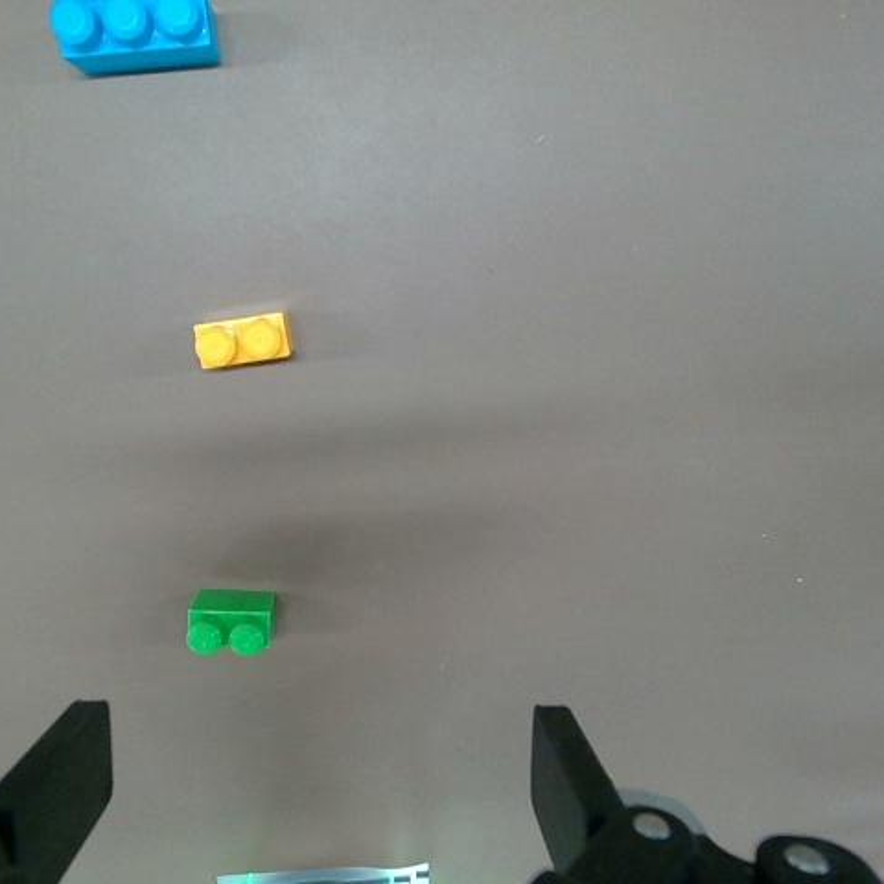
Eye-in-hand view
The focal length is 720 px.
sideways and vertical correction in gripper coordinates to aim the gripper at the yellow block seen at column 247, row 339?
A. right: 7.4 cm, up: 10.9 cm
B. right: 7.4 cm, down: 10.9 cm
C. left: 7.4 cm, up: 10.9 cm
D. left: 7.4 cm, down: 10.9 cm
C.
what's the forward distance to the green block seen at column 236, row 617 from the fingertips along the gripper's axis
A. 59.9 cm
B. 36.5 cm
B.
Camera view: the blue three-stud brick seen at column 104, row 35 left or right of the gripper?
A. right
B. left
B.
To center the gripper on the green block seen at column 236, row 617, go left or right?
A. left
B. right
A.
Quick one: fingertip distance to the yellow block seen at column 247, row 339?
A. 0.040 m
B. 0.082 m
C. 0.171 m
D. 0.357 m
D.
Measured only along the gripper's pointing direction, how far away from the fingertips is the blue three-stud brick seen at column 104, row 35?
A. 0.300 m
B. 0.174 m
A.
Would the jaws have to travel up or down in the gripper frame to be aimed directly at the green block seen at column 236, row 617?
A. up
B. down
B.
